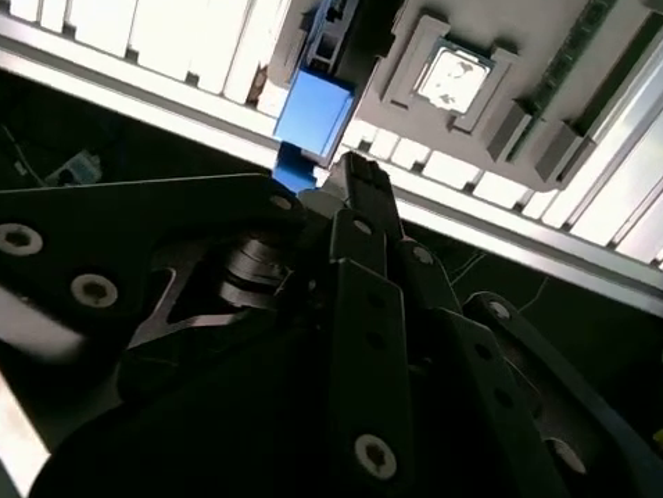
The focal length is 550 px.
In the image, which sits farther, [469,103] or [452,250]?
[452,250]

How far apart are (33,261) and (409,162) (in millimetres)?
320

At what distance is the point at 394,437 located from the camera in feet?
0.230

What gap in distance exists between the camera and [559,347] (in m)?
1.631

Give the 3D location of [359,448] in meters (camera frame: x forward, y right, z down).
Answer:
(0.066, 0.003, 0.024)

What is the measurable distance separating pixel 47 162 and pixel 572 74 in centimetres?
127.2

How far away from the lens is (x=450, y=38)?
12.47 inches

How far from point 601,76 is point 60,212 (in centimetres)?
33.7

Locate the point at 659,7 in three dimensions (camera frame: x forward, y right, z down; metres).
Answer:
(0.292, 0.176, -0.130)

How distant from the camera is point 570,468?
9.7cm

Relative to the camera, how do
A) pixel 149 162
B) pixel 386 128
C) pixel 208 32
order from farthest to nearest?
pixel 149 162, pixel 386 128, pixel 208 32

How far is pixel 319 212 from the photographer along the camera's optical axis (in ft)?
0.441

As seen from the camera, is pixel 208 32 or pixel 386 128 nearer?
pixel 208 32

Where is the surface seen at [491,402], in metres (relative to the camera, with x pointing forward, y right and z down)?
(0.084, 0.024, 0.023)

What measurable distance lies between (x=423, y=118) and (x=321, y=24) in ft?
0.581

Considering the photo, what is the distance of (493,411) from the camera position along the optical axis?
8.2 cm

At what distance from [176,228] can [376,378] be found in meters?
0.042

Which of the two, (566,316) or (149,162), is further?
(566,316)

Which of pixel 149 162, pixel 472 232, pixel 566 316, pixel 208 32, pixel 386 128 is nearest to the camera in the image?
pixel 208 32

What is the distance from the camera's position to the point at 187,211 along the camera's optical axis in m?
0.097

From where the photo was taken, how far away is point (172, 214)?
9.4 centimetres

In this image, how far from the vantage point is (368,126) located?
1.177 feet

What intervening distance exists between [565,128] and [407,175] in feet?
0.339
